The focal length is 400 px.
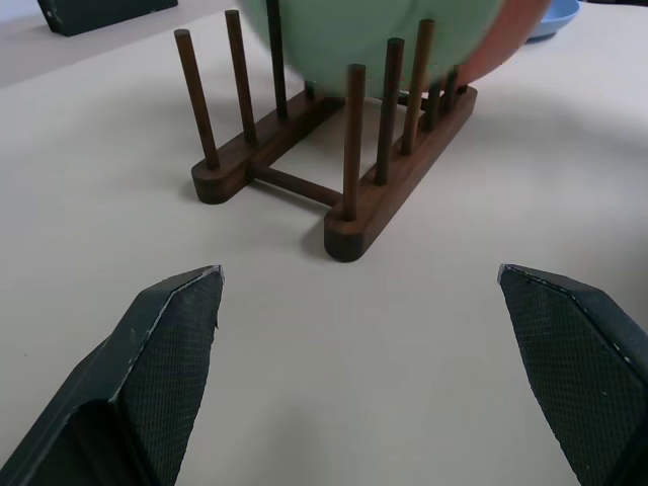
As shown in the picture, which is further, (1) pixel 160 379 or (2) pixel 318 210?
(2) pixel 318 210

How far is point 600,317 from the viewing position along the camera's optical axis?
0.068 m

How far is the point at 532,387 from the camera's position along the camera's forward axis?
90 mm

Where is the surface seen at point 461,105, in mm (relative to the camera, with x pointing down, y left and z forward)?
(-107, -105, 309)

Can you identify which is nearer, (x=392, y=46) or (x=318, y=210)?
(x=392, y=46)

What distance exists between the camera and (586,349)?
0.068 meters

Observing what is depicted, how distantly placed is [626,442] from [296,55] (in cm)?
26.1

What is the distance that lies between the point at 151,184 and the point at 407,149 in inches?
6.61

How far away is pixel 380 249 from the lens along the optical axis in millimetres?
220

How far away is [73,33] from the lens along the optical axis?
491mm

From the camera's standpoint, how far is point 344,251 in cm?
20.9

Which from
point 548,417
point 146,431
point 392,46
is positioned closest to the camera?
point 146,431

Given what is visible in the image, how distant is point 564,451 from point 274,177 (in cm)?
20.7

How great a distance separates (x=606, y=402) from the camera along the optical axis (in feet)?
0.208

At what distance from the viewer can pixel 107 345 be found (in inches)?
2.50

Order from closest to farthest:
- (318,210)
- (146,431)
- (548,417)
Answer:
(146,431), (548,417), (318,210)

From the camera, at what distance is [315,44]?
0.250 metres

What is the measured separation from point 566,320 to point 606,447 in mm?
21

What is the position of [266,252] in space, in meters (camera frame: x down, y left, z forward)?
(0.005, 0.032, 0.218)

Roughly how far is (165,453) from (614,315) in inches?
3.16

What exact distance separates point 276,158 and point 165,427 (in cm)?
23.7

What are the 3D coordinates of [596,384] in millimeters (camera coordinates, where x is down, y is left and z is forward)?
(23, -45, 66)

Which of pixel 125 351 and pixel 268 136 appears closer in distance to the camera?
pixel 125 351
